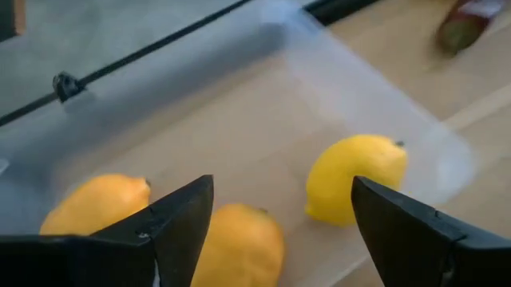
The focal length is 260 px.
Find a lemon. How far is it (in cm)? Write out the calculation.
Location: (368, 155)
Opposite edges: (306, 212), (396, 143)
Span in pixels = √((396 − 306)² + (212 − 143)²) = 113 px
Real span ≈ 7.1 cm
Depth = focal length × real span / span in pixels = 260 × 7.1 / 113 = 16.3 cm
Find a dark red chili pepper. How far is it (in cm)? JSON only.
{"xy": [473, 13], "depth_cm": 21.2}
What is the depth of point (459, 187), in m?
0.184
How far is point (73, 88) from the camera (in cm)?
22.7
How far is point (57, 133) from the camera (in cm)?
20.6
